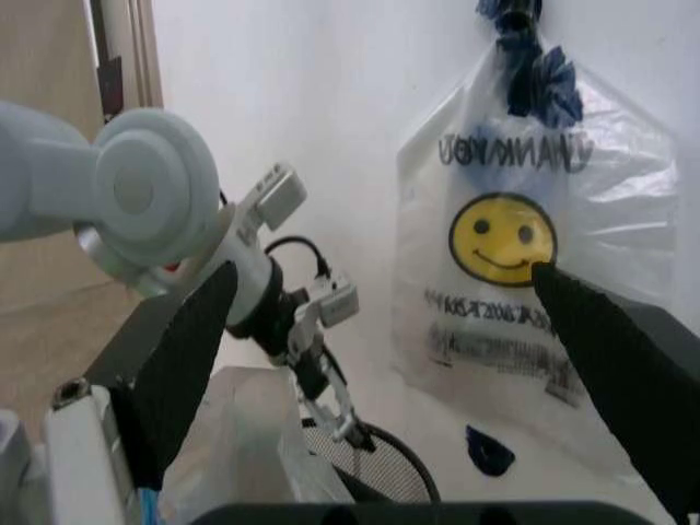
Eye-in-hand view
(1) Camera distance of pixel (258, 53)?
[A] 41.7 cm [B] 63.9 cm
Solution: B
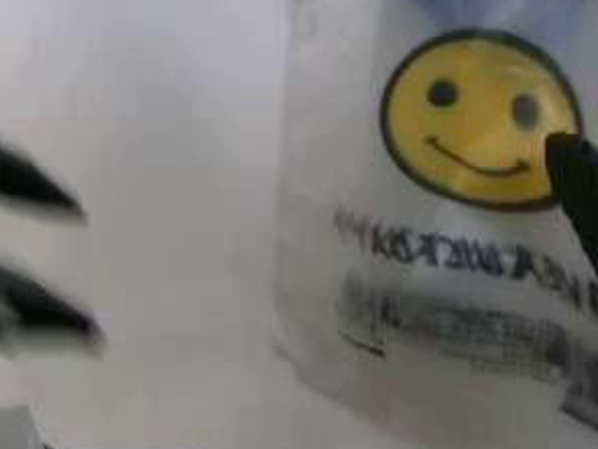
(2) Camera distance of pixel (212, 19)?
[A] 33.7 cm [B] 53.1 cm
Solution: B
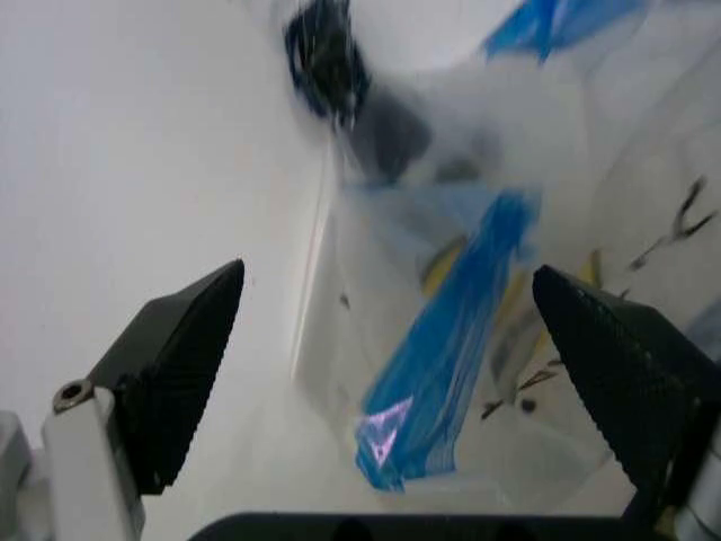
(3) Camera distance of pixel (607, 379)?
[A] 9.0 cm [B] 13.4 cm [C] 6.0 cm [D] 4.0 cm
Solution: A
